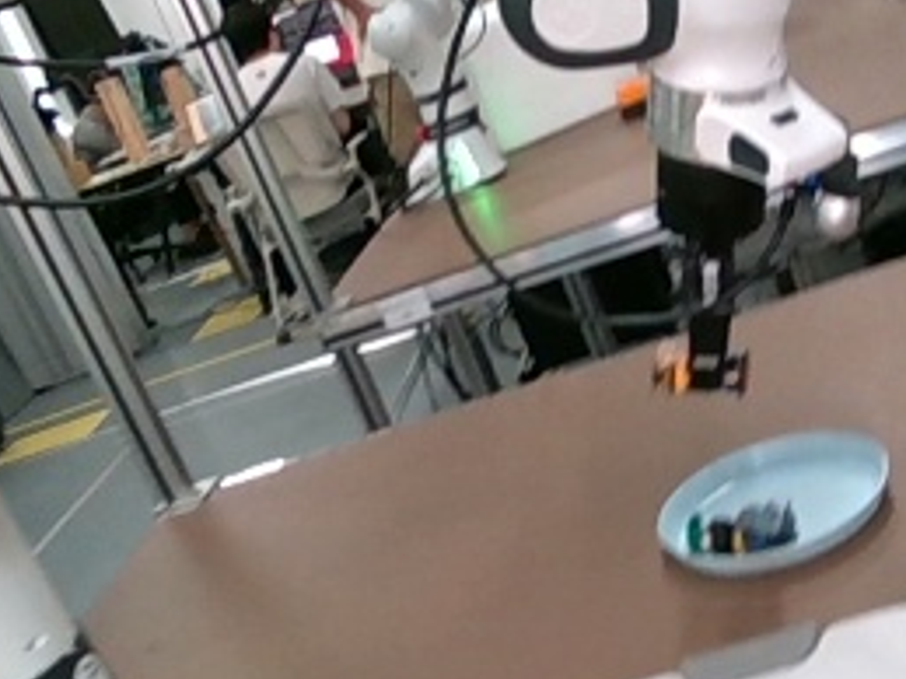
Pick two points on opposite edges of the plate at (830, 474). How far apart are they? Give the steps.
Actual size ≈ 18.2 cm
Edge pixels: (663, 542), (885, 468)
Size in the image = √((885 - 663)² + (542 - 468)²) = 234 px
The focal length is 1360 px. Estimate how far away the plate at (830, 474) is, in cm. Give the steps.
Depth = focal length · actual size / size in the image = 1360 · 18.2 / 234 = 105.8 cm
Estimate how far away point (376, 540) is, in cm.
130.7
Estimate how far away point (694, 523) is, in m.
1.074
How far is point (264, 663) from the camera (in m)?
1.149
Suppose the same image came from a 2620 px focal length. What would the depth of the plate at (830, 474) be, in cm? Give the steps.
Depth = focal length · actual size / size in the image = 2620 · 18.2 / 234 = 203.8 cm
